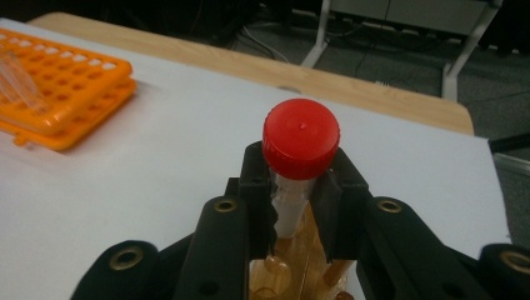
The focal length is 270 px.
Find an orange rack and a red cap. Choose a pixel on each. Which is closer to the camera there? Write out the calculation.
Orange rack: at (85, 84), depth ≈ 29.3 cm
Red cap: at (300, 126), depth ≈ 8.0 cm
Depths: 8.0 < 29.3
Closer: red cap
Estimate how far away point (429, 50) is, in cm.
170.9
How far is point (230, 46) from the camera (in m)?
1.707
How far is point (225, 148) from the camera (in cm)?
29.6
